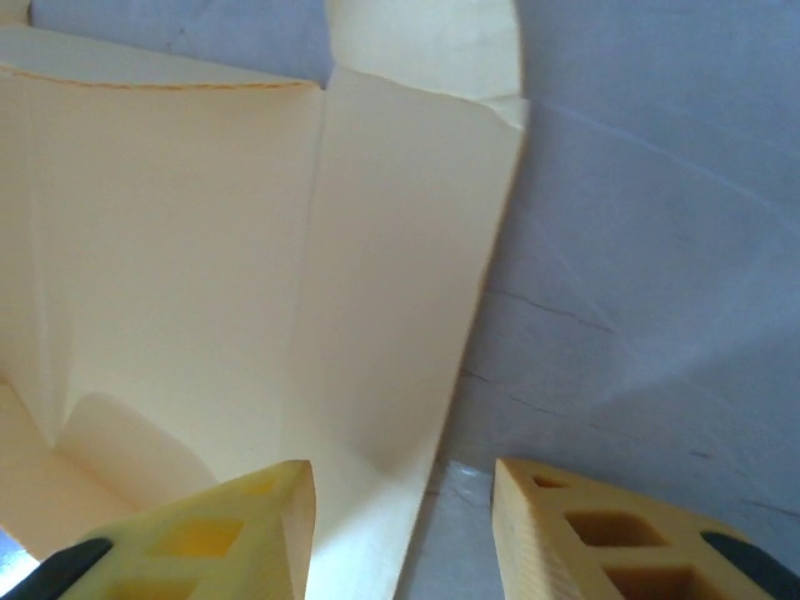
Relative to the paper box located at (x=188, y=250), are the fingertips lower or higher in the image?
lower

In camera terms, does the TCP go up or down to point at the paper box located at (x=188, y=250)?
up

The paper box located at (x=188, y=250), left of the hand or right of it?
left

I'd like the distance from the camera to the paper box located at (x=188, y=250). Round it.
0.12 m

